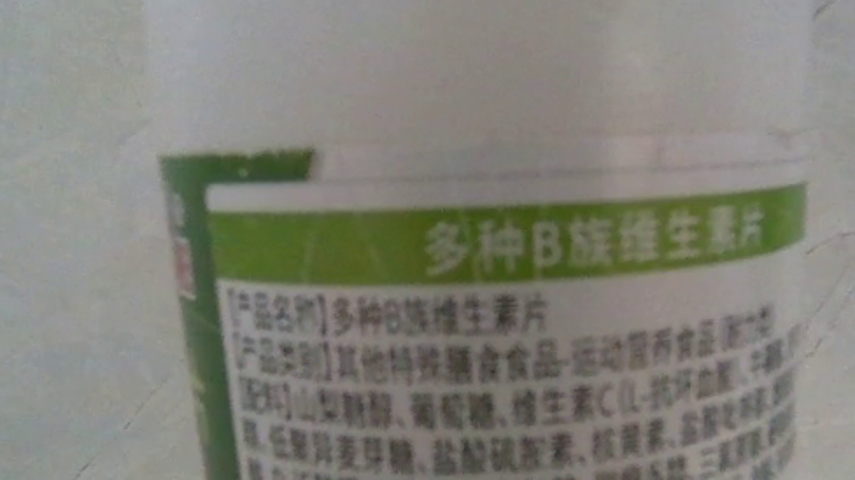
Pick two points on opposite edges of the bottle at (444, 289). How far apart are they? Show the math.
Physical size ≈ 4.9 cm
Edge pixels: (179, 289), (798, 289)
Size in pixels = 798 − 179 = 619 px
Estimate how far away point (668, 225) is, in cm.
4.7
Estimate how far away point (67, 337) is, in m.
0.171
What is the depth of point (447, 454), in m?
0.047
